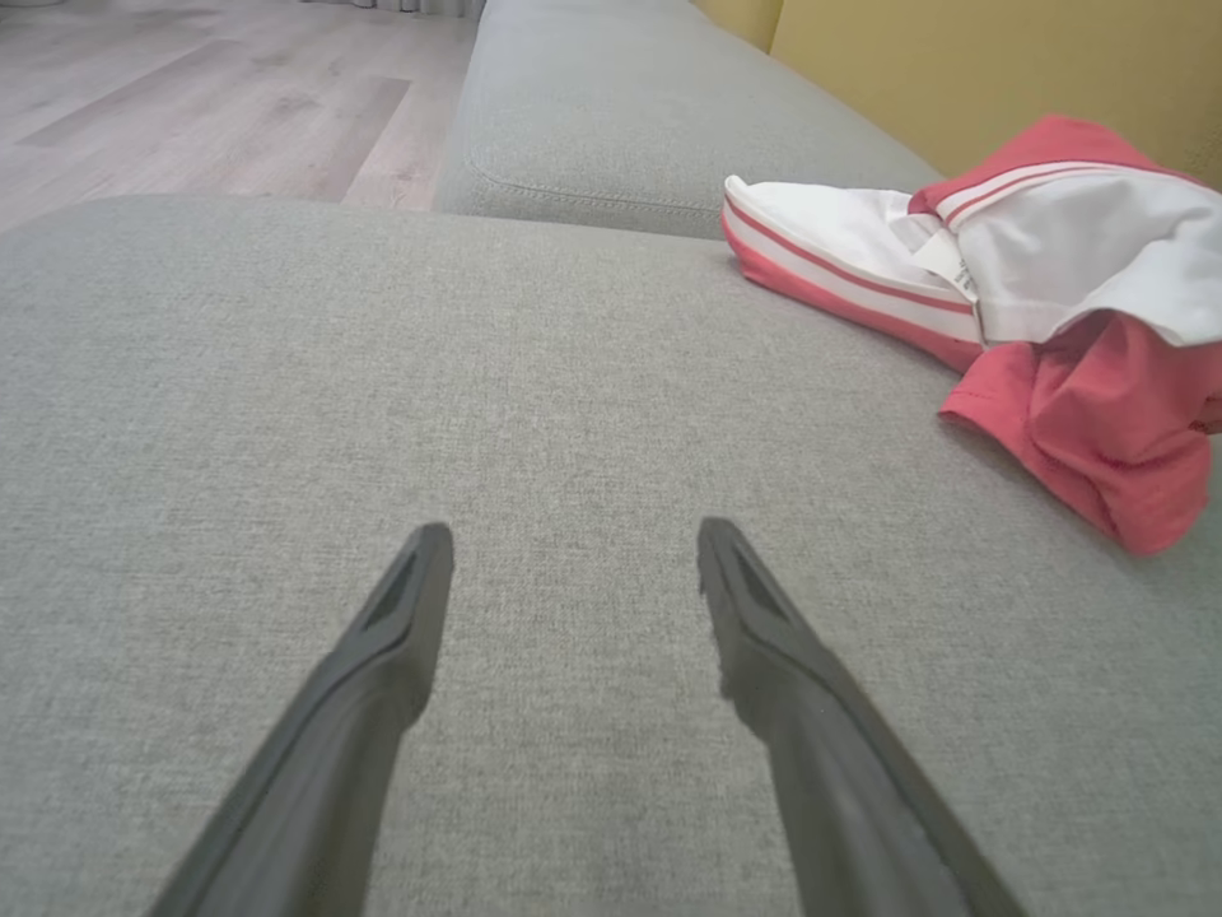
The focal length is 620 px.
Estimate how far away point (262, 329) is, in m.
0.24
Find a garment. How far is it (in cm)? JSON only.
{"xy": [1111, 297], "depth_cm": 19.1}
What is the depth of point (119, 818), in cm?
12.1
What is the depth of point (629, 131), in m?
0.57
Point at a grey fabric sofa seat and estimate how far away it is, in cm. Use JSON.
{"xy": [110, 460], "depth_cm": 18.3}
